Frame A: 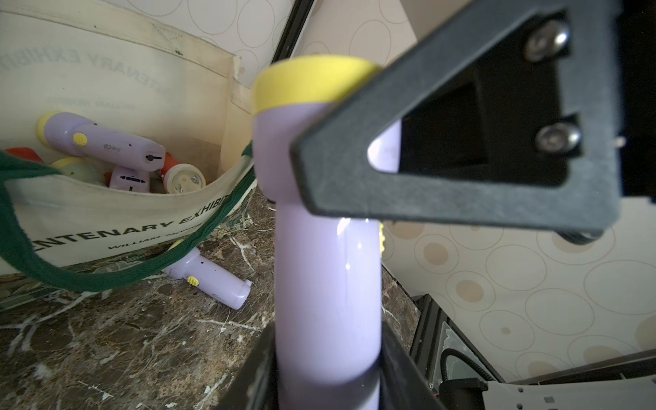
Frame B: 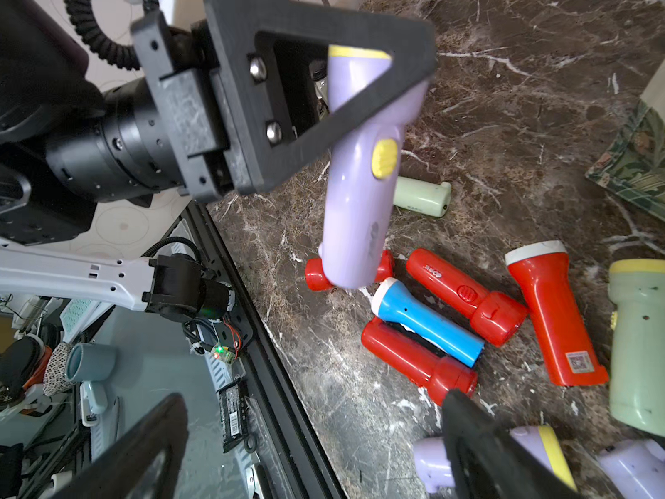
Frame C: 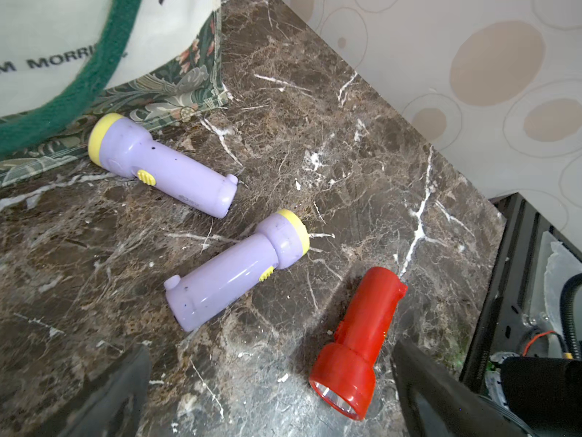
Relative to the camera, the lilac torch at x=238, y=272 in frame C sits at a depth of 19 centimetres.
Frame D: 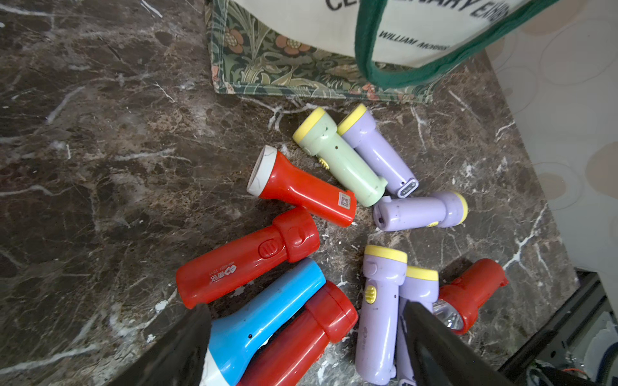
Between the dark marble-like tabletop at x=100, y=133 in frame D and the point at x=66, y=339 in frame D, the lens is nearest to the point at x=66, y=339 in frame D.
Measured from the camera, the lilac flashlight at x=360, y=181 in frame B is 14 centimetres away.
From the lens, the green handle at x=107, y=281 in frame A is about 19 centimetres away.
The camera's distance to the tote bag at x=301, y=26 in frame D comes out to 17 centimetres.
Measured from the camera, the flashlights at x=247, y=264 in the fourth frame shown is 18 centimetres away.
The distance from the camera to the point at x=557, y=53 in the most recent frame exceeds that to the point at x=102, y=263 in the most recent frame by 26 centimetres.
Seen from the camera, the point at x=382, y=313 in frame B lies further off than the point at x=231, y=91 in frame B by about 23 centimetres.
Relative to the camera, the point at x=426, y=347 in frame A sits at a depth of 50 centimetres.
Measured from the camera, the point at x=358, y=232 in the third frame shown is 29 centimetres away.
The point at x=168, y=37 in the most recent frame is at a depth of 23 centimetres.
